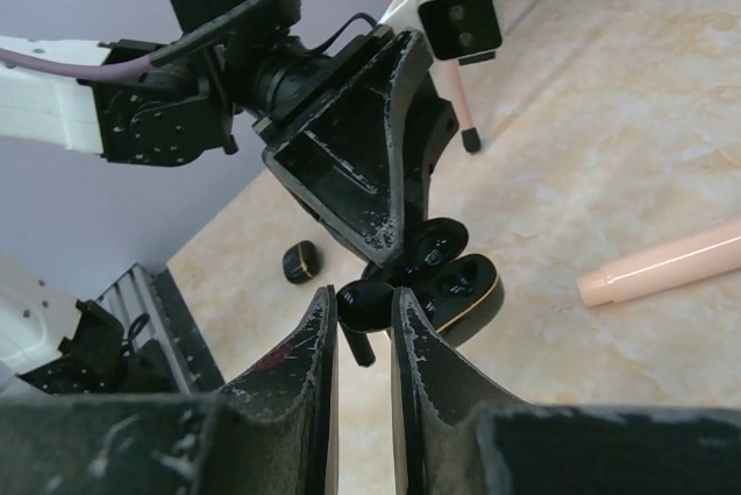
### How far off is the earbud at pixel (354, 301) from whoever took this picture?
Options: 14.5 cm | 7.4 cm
14.5 cm

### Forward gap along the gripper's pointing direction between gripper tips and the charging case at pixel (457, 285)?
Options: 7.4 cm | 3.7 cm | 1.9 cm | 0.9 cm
3.7 cm

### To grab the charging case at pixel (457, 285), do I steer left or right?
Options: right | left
right

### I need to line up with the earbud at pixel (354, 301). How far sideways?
0.5 cm left

